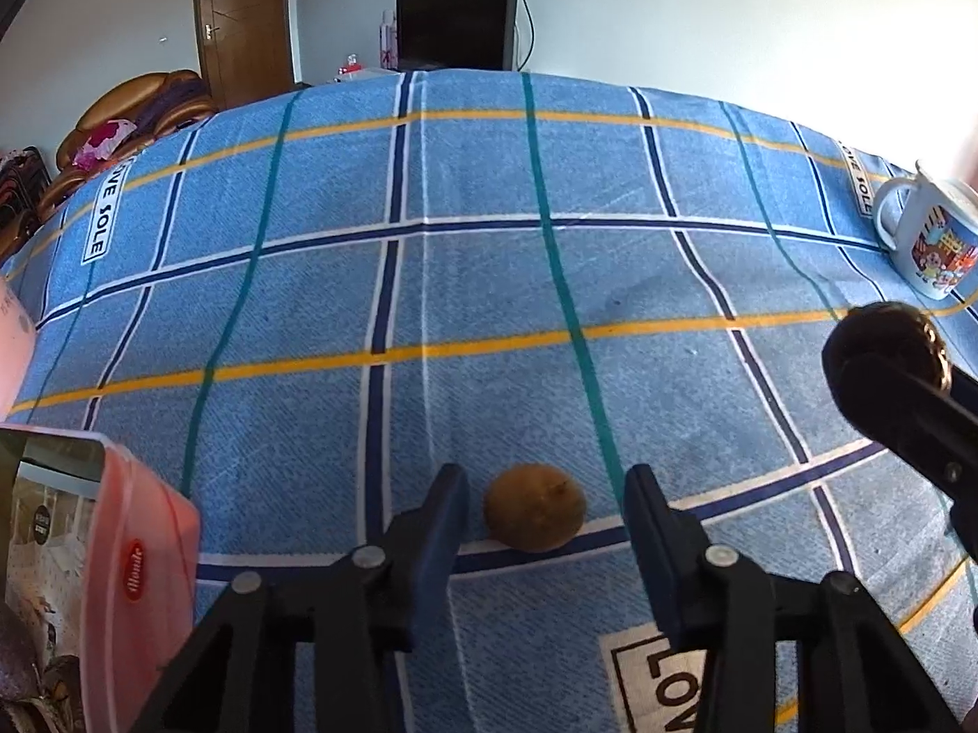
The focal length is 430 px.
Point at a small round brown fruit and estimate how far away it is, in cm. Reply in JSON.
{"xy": [535, 508], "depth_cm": 10.8}
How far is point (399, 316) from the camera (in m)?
0.168
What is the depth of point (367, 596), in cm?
6.4
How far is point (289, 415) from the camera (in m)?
0.133
